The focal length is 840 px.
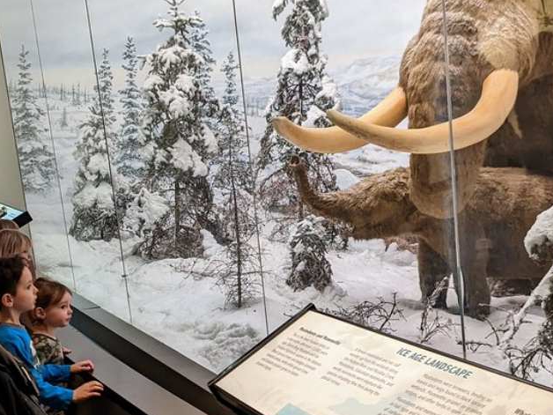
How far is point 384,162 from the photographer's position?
2.40 m

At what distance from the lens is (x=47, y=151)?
522 centimetres

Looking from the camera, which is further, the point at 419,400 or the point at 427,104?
the point at 427,104

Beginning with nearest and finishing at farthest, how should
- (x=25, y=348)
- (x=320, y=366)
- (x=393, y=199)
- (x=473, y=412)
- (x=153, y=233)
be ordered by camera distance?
(x=473, y=412) → (x=320, y=366) → (x=393, y=199) → (x=25, y=348) → (x=153, y=233)

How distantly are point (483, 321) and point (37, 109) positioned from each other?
381cm

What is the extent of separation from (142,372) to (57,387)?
0.74 m

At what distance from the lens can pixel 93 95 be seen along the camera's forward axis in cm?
423

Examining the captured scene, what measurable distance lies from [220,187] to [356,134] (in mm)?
914

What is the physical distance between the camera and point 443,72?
2.16 meters

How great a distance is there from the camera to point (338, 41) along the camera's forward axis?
2.53 meters

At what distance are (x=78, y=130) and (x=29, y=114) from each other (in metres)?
1.06

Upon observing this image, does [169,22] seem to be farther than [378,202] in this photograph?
Yes

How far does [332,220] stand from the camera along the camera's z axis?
2.67 m

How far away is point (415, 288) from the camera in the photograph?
7.79ft

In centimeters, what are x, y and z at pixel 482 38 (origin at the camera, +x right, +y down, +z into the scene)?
(50, -41, 206)

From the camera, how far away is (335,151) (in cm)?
259

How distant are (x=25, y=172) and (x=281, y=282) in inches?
132

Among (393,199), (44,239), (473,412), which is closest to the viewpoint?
(473,412)

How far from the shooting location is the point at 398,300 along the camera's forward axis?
8.01 feet

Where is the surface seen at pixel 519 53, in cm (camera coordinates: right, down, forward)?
(56, -35, 196)

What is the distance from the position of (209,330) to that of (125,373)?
1.51ft

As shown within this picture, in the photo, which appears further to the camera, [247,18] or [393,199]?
[247,18]

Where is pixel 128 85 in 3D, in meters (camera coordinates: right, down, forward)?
(-0.69, -0.56, 3.84)
